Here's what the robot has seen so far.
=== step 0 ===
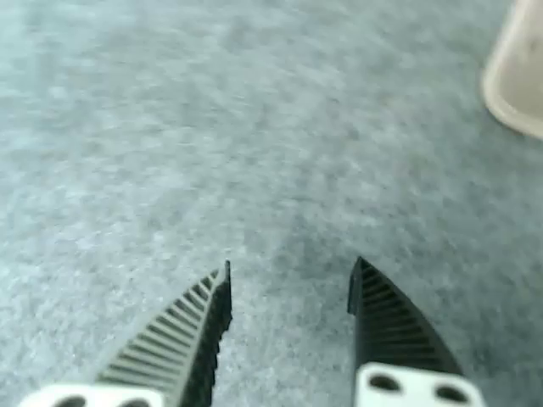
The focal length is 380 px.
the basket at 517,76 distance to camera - 13.0 centimetres
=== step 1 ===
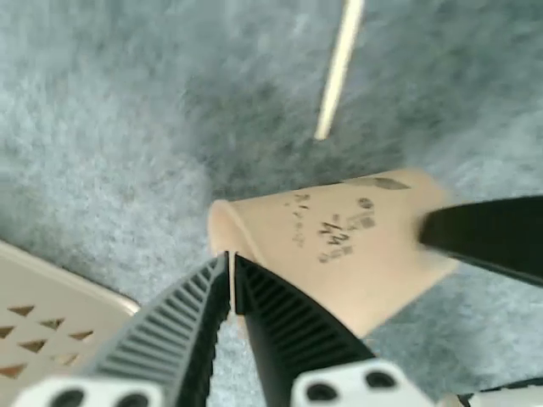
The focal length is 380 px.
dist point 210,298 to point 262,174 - 9.1 centimetres
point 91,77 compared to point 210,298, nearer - point 210,298
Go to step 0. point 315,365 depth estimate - 13.9 centimetres
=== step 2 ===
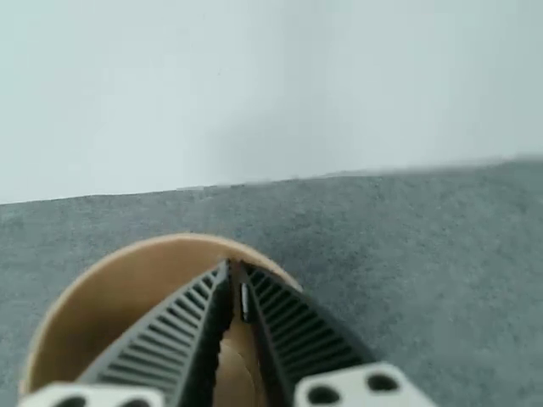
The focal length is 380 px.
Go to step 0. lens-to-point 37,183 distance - 15.9 centimetres
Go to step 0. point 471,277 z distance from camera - 13.6 centimetres
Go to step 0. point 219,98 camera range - 15.2 centimetres
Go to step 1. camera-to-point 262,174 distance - 18.6 centimetres
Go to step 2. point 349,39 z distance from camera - 25.8 centimetres
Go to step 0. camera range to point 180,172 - 15.2 centimetres
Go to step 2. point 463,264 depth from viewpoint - 26.8 centimetres
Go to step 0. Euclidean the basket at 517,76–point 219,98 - 10.5 centimetres
